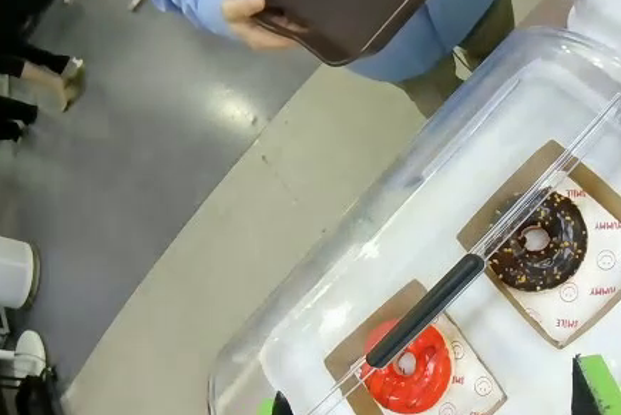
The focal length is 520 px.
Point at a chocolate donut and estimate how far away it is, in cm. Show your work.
Location: (529, 271)
Endpoints: (513, 286), (580, 214)
Size in pixels = √((580 − 513)² + (286 − 214)²) = 98 px
Real size ≈ 8.8 cm
Distance from the camera = focal length × real size / size in pixels = 520 × 8.8 / 98 = 46.7 cm
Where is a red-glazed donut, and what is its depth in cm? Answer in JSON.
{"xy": [408, 394], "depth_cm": 46.3}
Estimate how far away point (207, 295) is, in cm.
177.3
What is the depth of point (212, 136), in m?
1.958
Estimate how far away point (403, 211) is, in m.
0.517
